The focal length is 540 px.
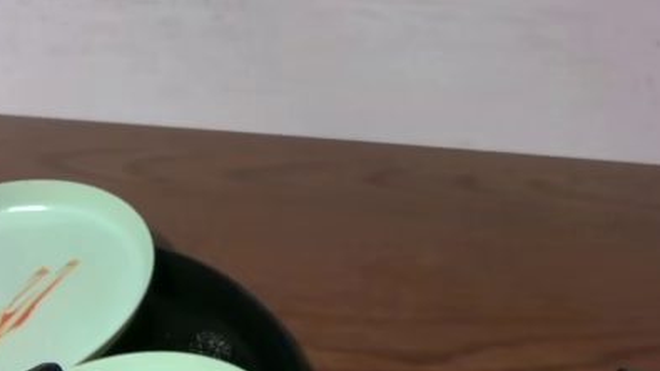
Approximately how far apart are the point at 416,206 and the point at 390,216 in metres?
0.03

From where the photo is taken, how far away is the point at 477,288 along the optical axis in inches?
15.41

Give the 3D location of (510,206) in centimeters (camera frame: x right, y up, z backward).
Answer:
(16.7, -2.0, -50.2)

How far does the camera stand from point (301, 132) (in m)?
0.61

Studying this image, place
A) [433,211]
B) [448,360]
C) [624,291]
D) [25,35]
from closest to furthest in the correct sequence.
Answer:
[448,360], [624,291], [433,211], [25,35]

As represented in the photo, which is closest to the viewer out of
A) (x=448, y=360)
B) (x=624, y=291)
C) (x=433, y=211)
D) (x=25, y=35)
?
(x=448, y=360)

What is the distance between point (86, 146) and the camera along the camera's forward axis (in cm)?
57.2

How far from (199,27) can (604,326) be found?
0.46 metres

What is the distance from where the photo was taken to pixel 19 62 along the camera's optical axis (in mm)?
608

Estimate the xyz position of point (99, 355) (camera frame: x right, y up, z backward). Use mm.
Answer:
(-125, -92, -289)

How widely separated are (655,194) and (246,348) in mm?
444

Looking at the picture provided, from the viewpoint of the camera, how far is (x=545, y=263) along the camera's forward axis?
42.2cm

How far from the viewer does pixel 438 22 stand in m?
0.54

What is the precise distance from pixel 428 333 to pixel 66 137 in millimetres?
448

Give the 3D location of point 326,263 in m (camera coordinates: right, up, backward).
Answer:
(-0.002, -0.059, -0.410)

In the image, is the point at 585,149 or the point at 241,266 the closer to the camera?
the point at 241,266

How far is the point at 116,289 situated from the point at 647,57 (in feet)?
1.77

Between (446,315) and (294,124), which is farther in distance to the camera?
(294,124)

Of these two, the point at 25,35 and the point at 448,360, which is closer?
the point at 448,360

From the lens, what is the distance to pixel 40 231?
372 mm

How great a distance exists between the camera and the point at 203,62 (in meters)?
0.58

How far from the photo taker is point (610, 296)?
389 millimetres

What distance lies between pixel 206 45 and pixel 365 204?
24.4cm
